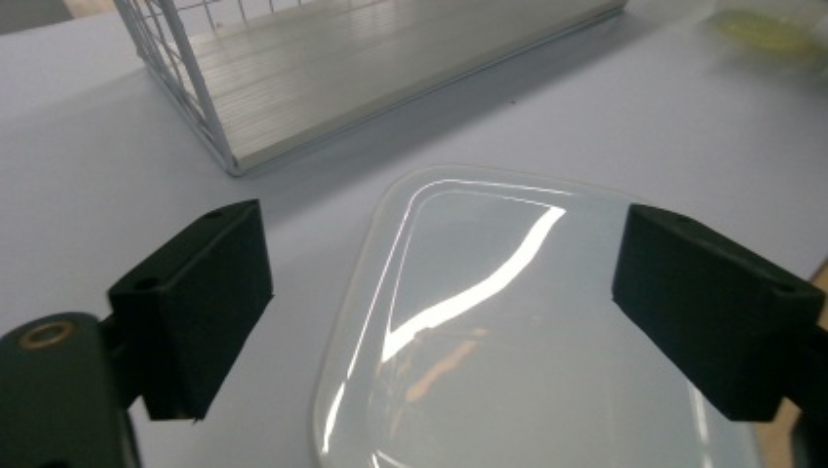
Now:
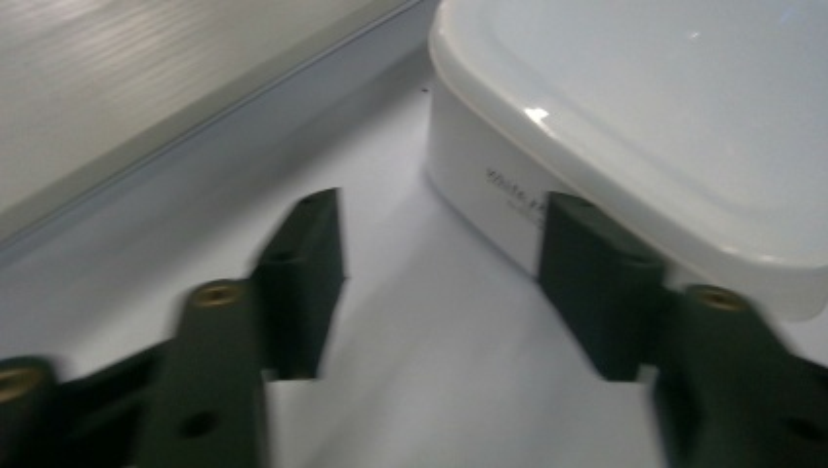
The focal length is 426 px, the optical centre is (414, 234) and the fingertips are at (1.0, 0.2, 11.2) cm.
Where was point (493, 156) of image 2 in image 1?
[561, 109]
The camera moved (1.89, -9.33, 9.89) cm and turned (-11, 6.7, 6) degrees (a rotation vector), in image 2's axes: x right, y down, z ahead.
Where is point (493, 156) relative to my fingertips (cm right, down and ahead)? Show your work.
In image 1: (561, 109)
Lens distortion: small
Without the rotation = (561, 109) rotated by (11, -6.7, -6) degrees = (498, 6)
Disparity in y = 6 − 156 = -150 px
Pixels from centre = 6 − 234 = -228 px
Depth = (focal length × move down − pixels from centre × move ahead) / disparity = (426 × (-9.33) − (-228) × 9.89) / (-150) = (-3974.58 − (-2254.92)) / (-150) = -1719.66 / (-150) = 11.5 cm
Right of the camera = (x − centre x) × depth / focal length = (493 − 414) × 11.5 / 426 = 2.1 cm
Down from the camera = (y − centre y) × depth / focal length = (156 − 234) × 11.5 / 426 = -2.1 cm
Offset = (right, down, depth) − fingertips = (2.1, -2.1, 11.5) − (1.0, 0.2, 11.2) = (1.1, -2.3, 0.3) cm
Between the fingers? no
